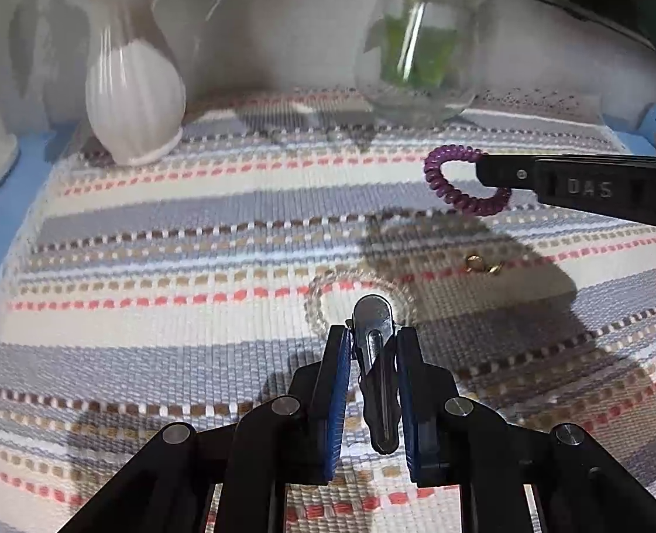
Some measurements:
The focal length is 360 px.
So how far is the spot at [638, 249] from the spot at [582, 38] in millimeters? Answer in JSON.
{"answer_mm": 326}
depth from camera for the spot at [113, 372]
Answer in millimeters. Answer in JSON.
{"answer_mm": 176}
Looking at this photo, what's the depth of the spot at [395, 132] in millimeters? Answer in JSON.
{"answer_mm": 329}
Please report the distance between the lens and the spot at [582, 38]. Answer in millimeters. Answer in JSON.
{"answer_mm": 332}
Please identify which of the spot at [638, 249] and the spot at [226, 50] is nearest the camera. Answer in JSON.
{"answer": "spot at [638, 249]"}
Is the spot at [172, 205] further away from the camera than the spot at [105, 374]? Answer in JSON.
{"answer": true}
distance the spot at [172, 205] and the spot at [113, 372]
Answer in millimeters. Answer in JSON.
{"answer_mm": 136}
